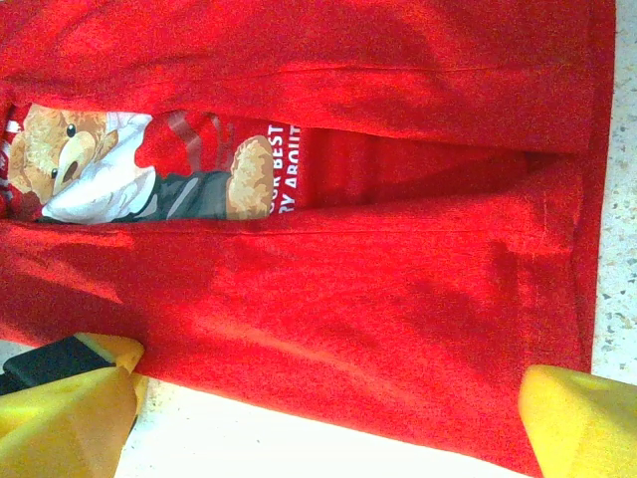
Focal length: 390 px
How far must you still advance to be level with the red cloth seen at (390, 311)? 8.0 cm along the approach axis.
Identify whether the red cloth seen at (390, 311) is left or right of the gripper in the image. The red cloth seen at (390, 311)? right.
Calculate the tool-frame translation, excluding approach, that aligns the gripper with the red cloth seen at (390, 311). Shift 3.1 cm right and 3.6 cm down.
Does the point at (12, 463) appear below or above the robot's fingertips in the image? In the image, the point at (12, 463) is below the robot's fingertips.
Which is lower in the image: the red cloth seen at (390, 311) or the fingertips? In the image, the fingertips appear lower than the red cloth seen at (390, 311).
